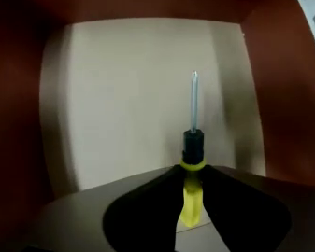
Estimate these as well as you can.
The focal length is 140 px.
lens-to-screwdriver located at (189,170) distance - 10 cm
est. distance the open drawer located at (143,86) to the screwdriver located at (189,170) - 10 cm
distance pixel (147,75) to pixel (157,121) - 5 cm
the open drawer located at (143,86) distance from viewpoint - 15 cm
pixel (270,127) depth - 14 cm
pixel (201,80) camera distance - 15 cm
